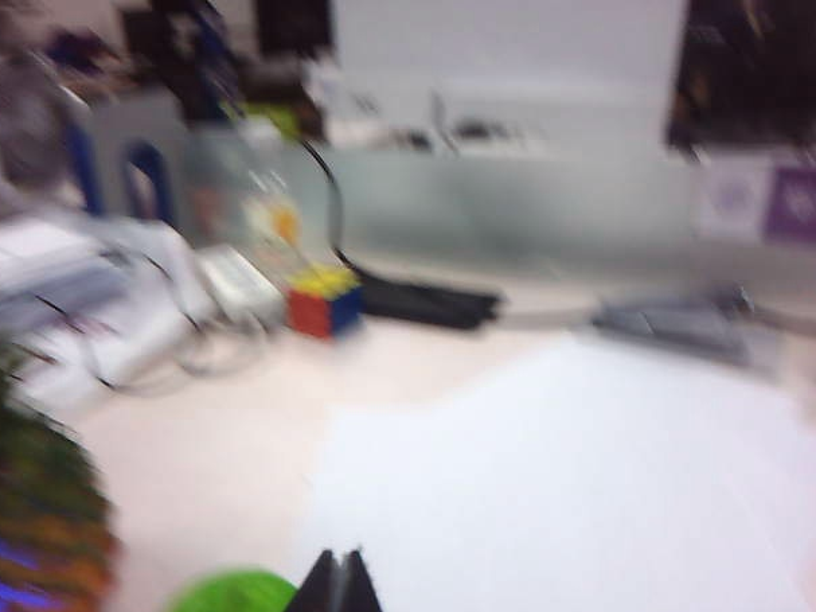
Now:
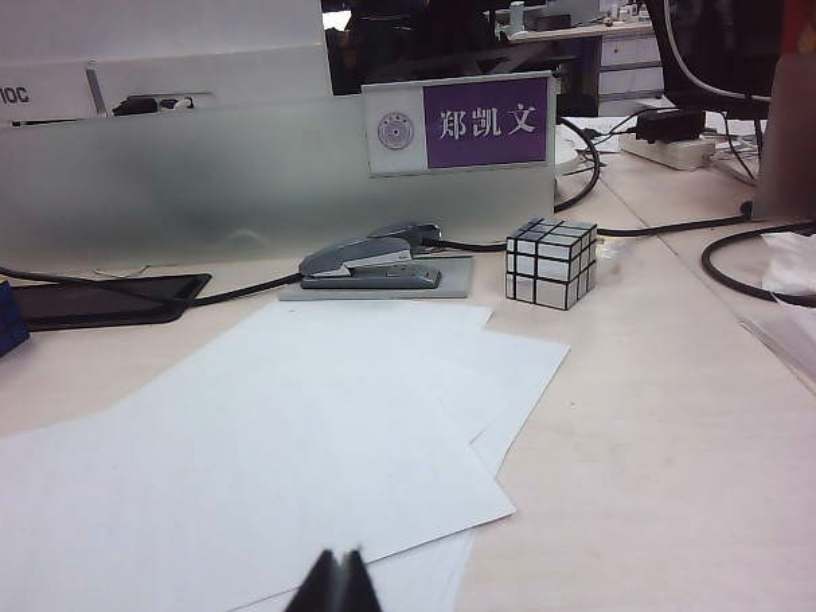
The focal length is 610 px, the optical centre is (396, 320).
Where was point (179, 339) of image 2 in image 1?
[484, 356]
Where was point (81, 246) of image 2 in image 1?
[402, 247]
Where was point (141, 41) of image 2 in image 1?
[488, 72]
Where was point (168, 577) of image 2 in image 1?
[490, 578]
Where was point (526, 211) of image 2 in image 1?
out of view
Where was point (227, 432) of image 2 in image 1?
[532, 460]
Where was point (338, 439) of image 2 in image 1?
[636, 500]
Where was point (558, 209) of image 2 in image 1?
out of view
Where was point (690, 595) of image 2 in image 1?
out of view
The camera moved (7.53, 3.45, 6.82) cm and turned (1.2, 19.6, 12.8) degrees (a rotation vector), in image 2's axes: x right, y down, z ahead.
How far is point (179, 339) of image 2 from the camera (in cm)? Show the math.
Match in image 1: (484, 356)
Lens distortion: small
Without the rotation = (484, 356) rotated by (-1.2, -19.6, -12.8) degrees = (282, 372)
Parallax in x = 282 − 179 = 103 px
Pixels from centre = 282 − 396 = -114 px
Depth = (focal length × move right − pixels from centre × move ahead) / parallax = (610 × 7.53 − (-114) × 6.82) / 103 = (4593.3 − (-777.48)) / 103 = 5370.78 / 103 = 52.1 cm
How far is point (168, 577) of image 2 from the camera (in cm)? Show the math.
Match in image 1: (490, 578)
Lens distortion: small
Without the rotation = (490, 578) rotated by (-1.2, -19.6, -12.8) degrees = (338, 587)
Parallax in x = 338 − 168 = 170 px
Pixels from centre = 338 − 396 = -58 px
Depth = (focal length × move right − pixels from centre × move ahead) / parallax = (610 × 7.53 − (-58) × 6.82) / 170 = (4593.3 − (-395.56)) / 170 = 4988.86 / 170 = 29.3 cm
